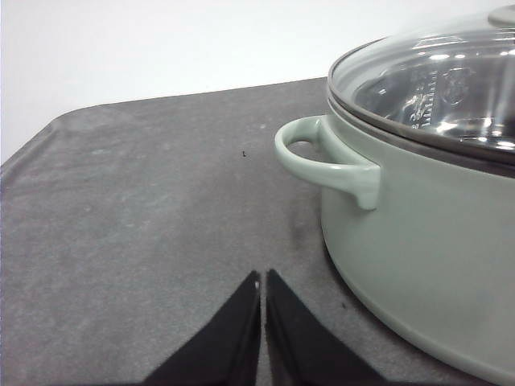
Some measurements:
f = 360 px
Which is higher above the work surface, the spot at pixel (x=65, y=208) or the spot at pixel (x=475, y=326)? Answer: spot at pixel (x=475, y=326)
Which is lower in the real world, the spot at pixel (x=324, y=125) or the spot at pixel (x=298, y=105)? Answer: spot at pixel (x=298, y=105)
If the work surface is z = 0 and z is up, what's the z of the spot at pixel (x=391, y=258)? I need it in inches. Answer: 3.0
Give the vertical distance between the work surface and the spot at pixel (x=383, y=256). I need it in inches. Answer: 2.9
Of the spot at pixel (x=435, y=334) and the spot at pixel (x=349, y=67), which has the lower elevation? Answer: spot at pixel (x=435, y=334)
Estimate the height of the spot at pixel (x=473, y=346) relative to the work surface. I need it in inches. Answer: 1.8
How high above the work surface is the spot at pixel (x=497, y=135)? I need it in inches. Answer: 2.4
